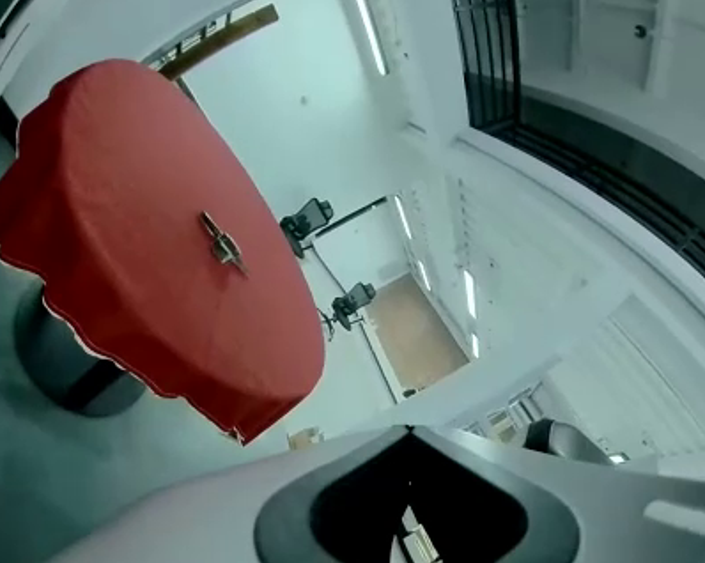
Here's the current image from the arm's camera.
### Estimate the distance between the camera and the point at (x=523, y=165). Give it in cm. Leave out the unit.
196

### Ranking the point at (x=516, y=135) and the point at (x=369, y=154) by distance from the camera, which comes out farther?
point at (x=369, y=154)

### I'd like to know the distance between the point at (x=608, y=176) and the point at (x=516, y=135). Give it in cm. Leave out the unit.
129

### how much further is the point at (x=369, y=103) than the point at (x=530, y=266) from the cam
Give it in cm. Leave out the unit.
77

